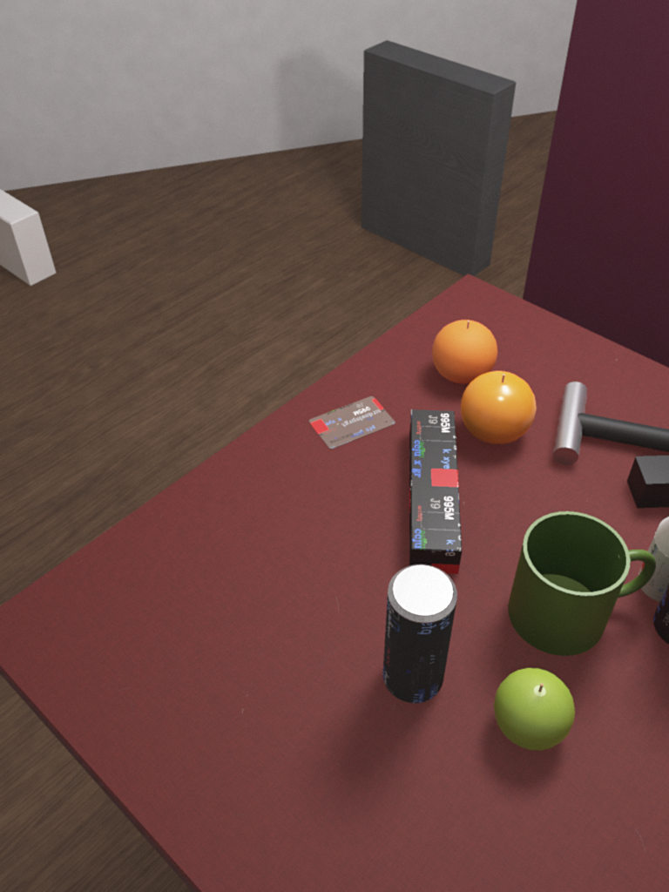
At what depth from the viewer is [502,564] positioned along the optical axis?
81.5 cm

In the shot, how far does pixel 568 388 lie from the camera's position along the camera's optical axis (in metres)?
0.959

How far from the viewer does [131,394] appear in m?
2.201

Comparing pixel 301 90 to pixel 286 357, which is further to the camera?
pixel 301 90

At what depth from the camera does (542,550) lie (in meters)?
0.771

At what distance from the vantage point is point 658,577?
2.505 feet

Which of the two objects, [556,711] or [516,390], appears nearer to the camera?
[556,711]

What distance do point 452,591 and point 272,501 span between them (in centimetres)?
29.2

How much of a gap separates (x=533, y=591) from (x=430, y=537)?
0.395 feet

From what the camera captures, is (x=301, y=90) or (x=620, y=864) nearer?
(x=620, y=864)

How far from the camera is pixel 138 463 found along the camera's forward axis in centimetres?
202.3

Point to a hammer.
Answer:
(598, 428)

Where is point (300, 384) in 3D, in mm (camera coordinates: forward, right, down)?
(2220, -92, -164)

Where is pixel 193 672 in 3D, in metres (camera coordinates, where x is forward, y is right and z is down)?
(0.737, -0.125, 0.200)

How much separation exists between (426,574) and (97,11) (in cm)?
263.7

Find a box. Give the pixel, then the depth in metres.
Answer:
(434,491), 0.832 metres

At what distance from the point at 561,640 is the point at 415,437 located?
264 mm

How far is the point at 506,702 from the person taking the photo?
2.171 feet

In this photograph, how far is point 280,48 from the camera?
114.15 inches
